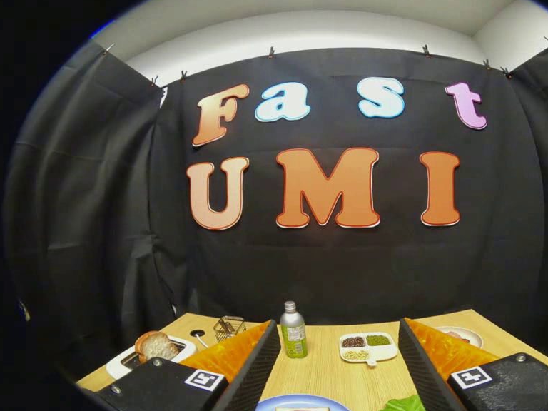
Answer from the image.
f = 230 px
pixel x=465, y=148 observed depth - 24.7 inches.
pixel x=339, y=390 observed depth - 13.3 inches.
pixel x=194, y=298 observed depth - 41.2 inches.
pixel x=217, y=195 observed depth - 37.4 inches.
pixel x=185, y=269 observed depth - 41.9 inches.
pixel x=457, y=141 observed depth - 25.2 inches.
